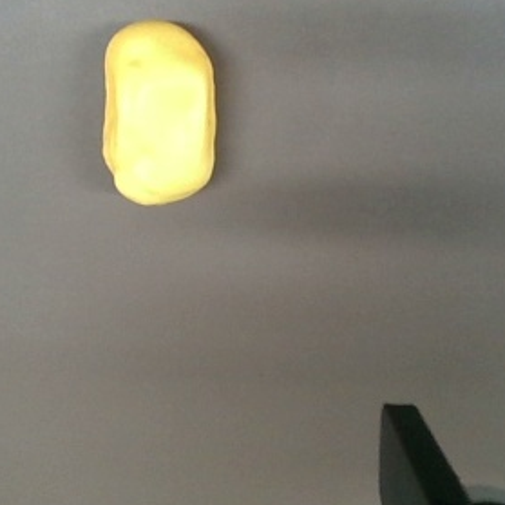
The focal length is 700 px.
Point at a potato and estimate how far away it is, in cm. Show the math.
Position in the image: (161, 114)
Edges: (160, 20), (160, 205)
Apparent size = 205 − 20 = 185 px
Actual size ≈ 8.8 cm
Depth = focal length × actual size / apparent size = 700 × 8.8 / 185 = 33.3 cm
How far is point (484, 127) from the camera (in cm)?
37.0
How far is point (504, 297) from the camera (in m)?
0.40
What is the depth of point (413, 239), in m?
0.39
